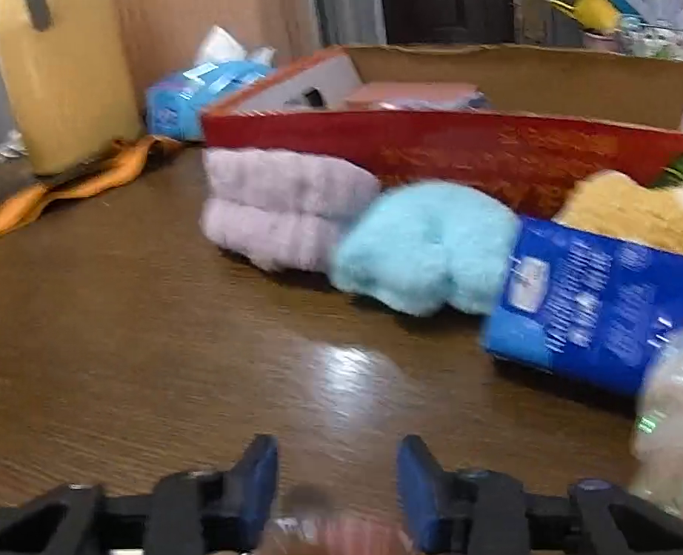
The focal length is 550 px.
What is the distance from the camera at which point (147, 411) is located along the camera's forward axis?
0.691 feet

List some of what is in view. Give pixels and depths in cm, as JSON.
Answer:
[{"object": "orange strap", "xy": [41, 207], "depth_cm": 43.4}, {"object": "gold jug", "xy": [56, 44], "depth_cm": 46.4}]

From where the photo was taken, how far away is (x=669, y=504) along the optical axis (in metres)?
0.117

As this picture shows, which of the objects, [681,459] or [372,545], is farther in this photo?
[372,545]

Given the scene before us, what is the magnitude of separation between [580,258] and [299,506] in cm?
12.9

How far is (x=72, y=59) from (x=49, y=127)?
75mm

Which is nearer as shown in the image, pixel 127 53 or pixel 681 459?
pixel 681 459

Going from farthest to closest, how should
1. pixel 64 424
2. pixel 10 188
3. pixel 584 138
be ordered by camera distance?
pixel 10 188 > pixel 584 138 > pixel 64 424

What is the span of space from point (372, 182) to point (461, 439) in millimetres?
133

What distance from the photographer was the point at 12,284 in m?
0.328

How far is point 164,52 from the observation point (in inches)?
23.28

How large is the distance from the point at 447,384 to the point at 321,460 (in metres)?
0.057

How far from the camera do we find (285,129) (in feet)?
0.982

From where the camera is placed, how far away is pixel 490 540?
0.231 ft

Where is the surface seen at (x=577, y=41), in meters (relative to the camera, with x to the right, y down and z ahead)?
(1.272, -1.301, 2.613)

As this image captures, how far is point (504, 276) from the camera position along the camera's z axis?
0.198 m

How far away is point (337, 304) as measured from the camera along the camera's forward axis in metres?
0.258

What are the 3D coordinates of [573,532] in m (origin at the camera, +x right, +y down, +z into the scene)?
(0.039, 0.042, 0.079)
